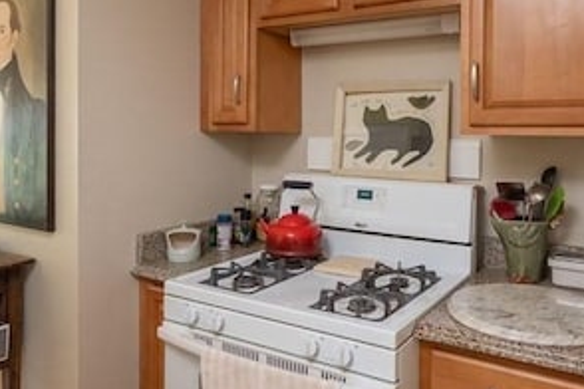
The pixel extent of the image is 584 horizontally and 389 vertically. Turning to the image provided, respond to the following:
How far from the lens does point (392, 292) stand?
60.7 inches

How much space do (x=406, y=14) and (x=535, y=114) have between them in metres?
0.57

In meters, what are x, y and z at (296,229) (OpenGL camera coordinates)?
(0.03, -0.11, -1.91)

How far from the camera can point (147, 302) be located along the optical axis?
1.99 m

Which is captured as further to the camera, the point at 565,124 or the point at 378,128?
the point at 378,128

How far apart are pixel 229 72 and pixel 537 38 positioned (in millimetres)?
1177

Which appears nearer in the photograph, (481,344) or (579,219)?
(481,344)

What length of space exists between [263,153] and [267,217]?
1.07 feet

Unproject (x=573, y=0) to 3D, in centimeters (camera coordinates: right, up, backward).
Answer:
(76, 52, -127)

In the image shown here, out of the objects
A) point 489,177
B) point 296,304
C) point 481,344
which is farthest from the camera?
point 489,177

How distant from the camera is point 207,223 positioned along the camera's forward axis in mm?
2229

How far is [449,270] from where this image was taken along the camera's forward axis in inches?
68.4

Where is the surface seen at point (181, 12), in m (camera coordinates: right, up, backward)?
(-0.42, 0.73, -2.03)

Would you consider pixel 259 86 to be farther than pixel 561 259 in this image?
Yes

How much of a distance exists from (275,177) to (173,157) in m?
0.50

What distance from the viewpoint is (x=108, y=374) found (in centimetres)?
194

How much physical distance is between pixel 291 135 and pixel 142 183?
0.67m

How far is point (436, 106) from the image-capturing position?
1854mm

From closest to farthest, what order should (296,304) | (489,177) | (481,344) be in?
1. (481,344)
2. (296,304)
3. (489,177)

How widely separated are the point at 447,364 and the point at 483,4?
1.00 metres

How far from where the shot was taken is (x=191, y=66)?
6.91 feet

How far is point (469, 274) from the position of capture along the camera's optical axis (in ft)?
5.59

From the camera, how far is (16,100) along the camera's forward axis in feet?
6.28
